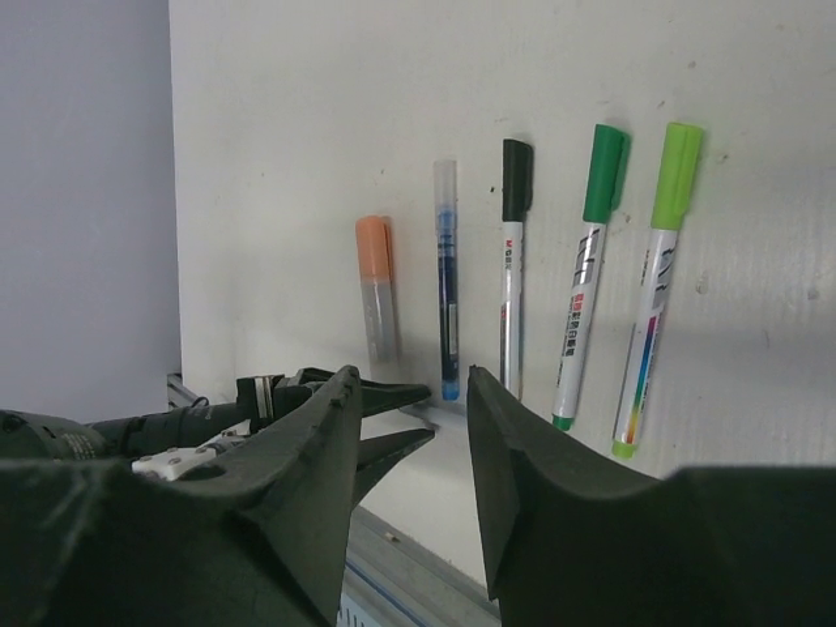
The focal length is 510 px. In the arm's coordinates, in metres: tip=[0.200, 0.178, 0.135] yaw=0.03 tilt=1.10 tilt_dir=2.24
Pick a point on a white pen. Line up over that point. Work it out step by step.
White pen: at (517, 156)
Going straight down, the gripper lands at: (620, 343)
Offset right in the image ≈ -0.052 m
Offset up in the image ≈ 0.089 m
Image right, in the arm's axes = (cos(yaw), sin(yaw)) = (cos(0.03), sin(0.03)) = (1.000, 0.030)
Image up, in the arm's axes = (-sin(yaw), cos(yaw)) = (-0.030, 1.000)
Move = offset right · image right + offset up · image up = -0.052 · (1.000, 0.030) + 0.089 · (-0.030, 1.000) = (-0.055, 0.087) m
New position = tip + move = (0.200, 0.178) + (-0.055, 0.087) = (0.145, 0.265) m
Length of the move = √((-0.055)² + 0.087²) = 0.103 m
Lined up to begin with (within 0.02 m)? 0.103 ≥ 0.02, so no
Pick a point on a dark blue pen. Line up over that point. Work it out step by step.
Dark blue pen: at (446, 169)
Going straight down, the gripper lands at: (620, 343)
Offset right in the image ≈ -0.107 m
Offset up in the image ≈ 0.091 m
Image right, in the arm's axes = (cos(yaw), sin(yaw)) = (cos(0.03), sin(0.03)) = (1.000, 0.030)
Image up, in the arm's axes = (-sin(yaw), cos(yaw)) = (-0.030, 1.000)
Move = offset right · image right + offset up · image up = -0.107 · (1.000, 0.030) + 0.091 · (-0.030, 1.000) = (-0.110, 0.088) m
New position = tip + move = (0.200, 0.178) + (-0.110, 0.088) = (0.090, 0.266) m
Length of the move = √((-0.110)² + 0.088²) = 0.141 m
Lined up to begin with (within 0.02 m)? 0.141 ≥ 0.02, so no
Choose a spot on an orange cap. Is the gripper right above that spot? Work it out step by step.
Orange cap: at (372, 229)
Going straight down, the gripper lands at: (620, 343)
Offset right in the image ≈ -0.166 m
Offset up in the image ≈ 0.060 m
Image right, in the arm's axes = (cos(yaw), sin(yaw)) = (cos(0.03), sin(0.03)) = (1.000, 0.030)
Image up, in the arm's axes = (-sin(yaw), cos(yaw)) = (-0.030, 1.000)
Move = offset right · image right + offset up · image up = -0.166 · (1.000, 0.030) + 0.060 · (-0.030, 1.000) = (-0.168, 0.055) m
New position = tip + move = (0.200, 0.178) + (-0.168, 0.055) = (0.032, 0.233) m
Length of the move = √((-0.168)² + 0.055²) = 0.177 m
Lined up (within 0.02 m)? 0.177 ≥ 0.02, so no
